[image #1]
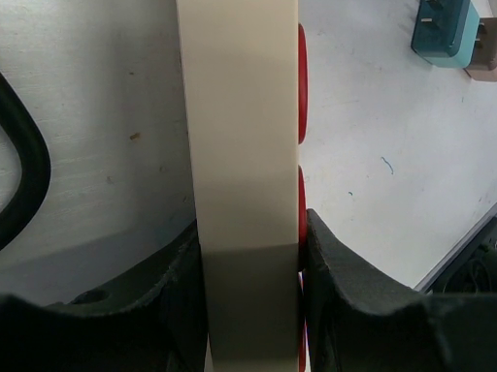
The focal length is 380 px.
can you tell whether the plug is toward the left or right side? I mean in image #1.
right

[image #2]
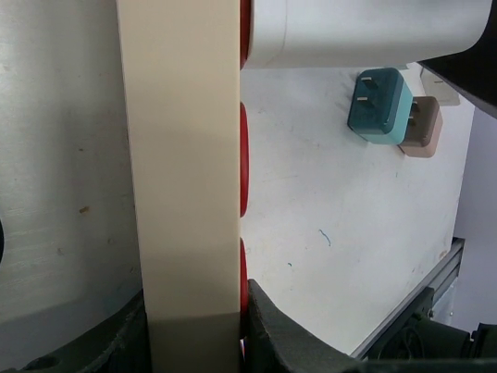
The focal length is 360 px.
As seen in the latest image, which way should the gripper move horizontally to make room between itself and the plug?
left

